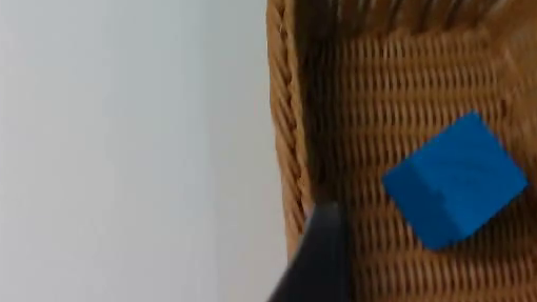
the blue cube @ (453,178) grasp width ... 7 cm
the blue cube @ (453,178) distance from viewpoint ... 34 cm
